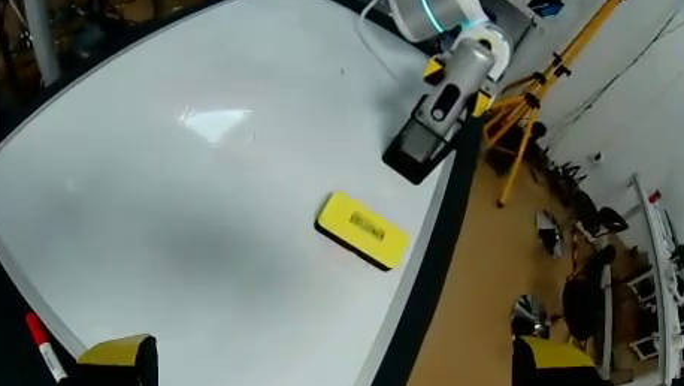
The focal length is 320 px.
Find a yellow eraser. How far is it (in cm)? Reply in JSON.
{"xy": [348, 222], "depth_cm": 36.5}
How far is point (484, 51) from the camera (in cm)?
30.2
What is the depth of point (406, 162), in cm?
45.8
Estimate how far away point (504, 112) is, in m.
1.810
